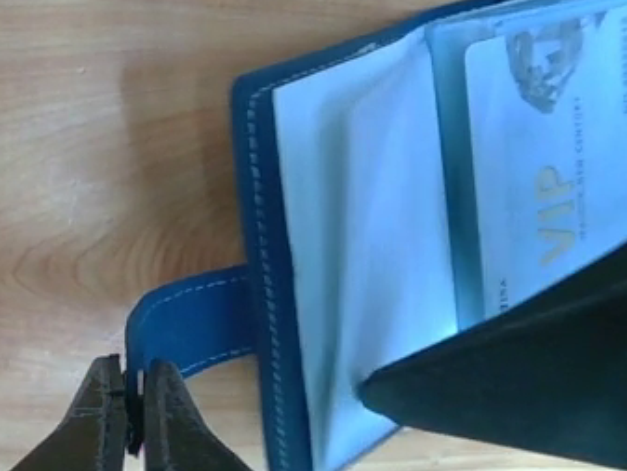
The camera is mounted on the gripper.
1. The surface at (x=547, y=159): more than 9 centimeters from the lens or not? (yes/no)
yes
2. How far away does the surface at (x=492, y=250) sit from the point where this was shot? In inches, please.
roughly 8.7 inches
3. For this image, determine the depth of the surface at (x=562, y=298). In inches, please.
roughly 6.8 inches
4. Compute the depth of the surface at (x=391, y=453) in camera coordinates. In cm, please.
roughly 24.0 centimeters
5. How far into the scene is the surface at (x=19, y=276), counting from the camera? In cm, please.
roughly 17.5 centimeters
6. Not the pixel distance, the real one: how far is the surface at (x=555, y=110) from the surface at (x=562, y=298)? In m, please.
roughly 0.071 meters
